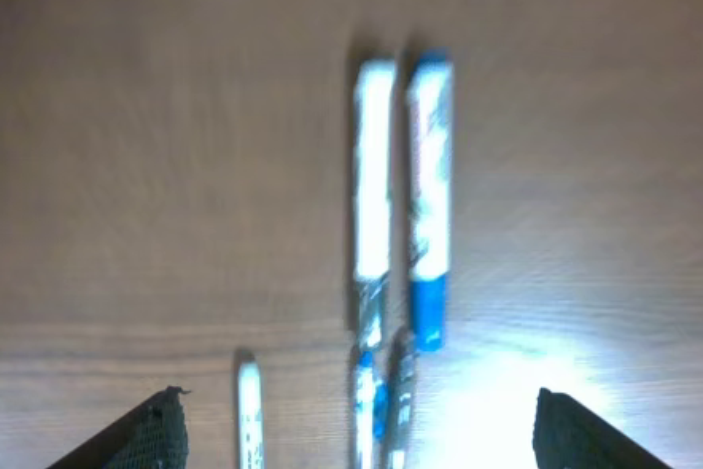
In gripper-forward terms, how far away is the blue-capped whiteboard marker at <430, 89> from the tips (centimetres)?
The blue-capped whiteboard marker at <430, 89> is 16.1 centimetres ahead.

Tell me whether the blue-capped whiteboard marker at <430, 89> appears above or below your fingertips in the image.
In the image, the blue-capped whiteboard marker at <430, 89> is above the fingertips.

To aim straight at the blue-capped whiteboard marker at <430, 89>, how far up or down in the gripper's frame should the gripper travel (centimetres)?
About 3.2 centimetres up.

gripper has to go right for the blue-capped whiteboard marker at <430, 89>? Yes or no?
Yes.

